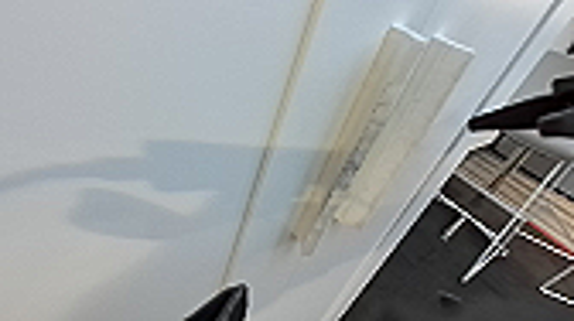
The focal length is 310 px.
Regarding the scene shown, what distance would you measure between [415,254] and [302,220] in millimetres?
1538

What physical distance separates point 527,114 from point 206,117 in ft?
0.858

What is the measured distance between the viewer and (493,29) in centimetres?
32.3

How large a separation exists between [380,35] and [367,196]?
0.166 meters

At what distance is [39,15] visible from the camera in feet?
0.354

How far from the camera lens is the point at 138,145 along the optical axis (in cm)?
16.1

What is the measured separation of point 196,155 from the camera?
188 mm

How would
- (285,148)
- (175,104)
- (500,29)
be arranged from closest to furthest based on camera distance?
1. (175,104)
2. (285,148)
3. (500,29)

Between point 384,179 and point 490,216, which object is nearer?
point 384,179

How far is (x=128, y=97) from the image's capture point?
0.144 meters

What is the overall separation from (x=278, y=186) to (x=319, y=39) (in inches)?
4.77

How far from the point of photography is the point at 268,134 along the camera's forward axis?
0.212 metres

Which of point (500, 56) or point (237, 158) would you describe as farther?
point (500, 56)

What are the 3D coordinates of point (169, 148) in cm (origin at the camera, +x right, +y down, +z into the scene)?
(-6.4, -1.2, 17.4)

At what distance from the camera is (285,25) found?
0.169m

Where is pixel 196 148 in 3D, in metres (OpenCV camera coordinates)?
(-0.052, -0.013, 0.185)

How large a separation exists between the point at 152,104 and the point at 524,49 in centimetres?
48.8

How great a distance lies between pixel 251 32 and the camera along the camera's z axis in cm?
16.0

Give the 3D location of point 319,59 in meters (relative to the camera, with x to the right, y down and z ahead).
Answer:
(0.023, -0.070, 0.196)

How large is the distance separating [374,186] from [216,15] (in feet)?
0.758

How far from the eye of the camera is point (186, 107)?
164 mm

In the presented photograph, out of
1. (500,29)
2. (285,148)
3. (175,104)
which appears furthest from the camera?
(500,29)
